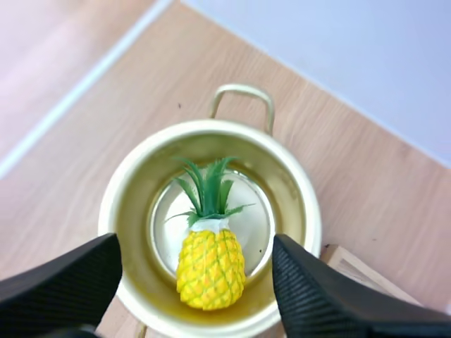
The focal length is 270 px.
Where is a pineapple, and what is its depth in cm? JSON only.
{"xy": [210, 270], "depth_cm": 20.3}
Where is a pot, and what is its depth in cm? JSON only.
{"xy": [141, 197], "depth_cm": 23.8}
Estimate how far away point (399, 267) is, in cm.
26.6
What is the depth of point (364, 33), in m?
0.334
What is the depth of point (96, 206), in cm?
27.2
